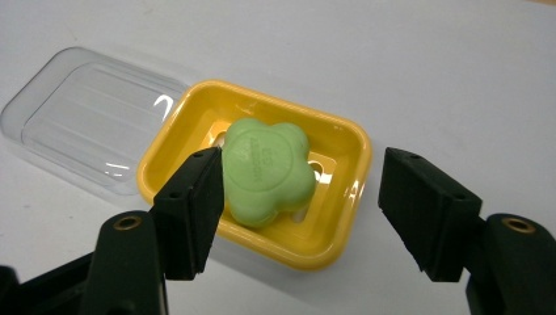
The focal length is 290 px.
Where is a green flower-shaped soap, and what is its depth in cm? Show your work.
Position in the image: (269, 171)
Edge pixels: (266, 123), (272, 220)
Apparent span = √((272 − 266)² + (220 − 123)²) = 97 px
Real span ≈ 5.6 cm
Distance = focal length × real span ÷ apparent span = 290 × 5.6 ÷ 97 = 16.7 cm
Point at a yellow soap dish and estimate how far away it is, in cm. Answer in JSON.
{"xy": [328, 250], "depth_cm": 14.7}
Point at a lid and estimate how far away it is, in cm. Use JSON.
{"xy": [85, 124], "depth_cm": 23.1}
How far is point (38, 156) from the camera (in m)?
0.22
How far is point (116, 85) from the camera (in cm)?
24.5
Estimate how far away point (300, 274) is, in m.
0.18
